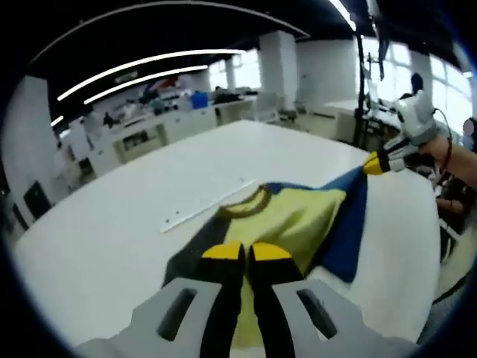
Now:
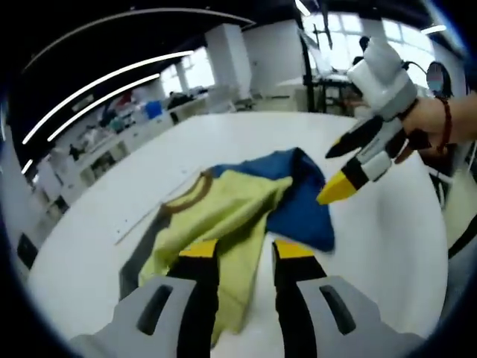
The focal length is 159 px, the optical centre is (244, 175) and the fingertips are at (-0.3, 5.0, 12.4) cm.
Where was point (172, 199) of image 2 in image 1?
[231, 204]
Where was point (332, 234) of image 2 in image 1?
[355, 267]
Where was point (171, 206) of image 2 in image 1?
[231, 211]
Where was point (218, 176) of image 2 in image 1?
[277, 192]
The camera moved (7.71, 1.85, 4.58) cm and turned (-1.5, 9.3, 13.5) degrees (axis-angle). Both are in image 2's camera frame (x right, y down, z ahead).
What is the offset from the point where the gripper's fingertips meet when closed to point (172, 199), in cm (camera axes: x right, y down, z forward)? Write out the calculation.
In image 1: (231, 204)
Lens distortion: too large to triangulate
Estimated depth: about 30.8 cm
Right of the camera: about -15.1 cm
Down from the camera: about 5.1 cm
Offset = (right, down, depth) - fingertips = (-15.1, 5.1, 30.8) - (-0.3, 5.0, 12.4) = (-14.8, 0.1, 18.4) cm
Between the fingers? no
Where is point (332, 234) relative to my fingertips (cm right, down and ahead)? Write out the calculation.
In image 1: (355, 267)
Lens distortion: too large to triangulate
Estimated depth: about 16.6 cm
Right of the camera: about 11.1 cm
Down from the camera: about 7.4 cm
Offset = (right, down, depth) - fingertips = (11.1, 7.4, 16.6) - (-0.3, 5.0, 12.4) = (11.4, 2.4, 4.2) cm
Between the fingers? no
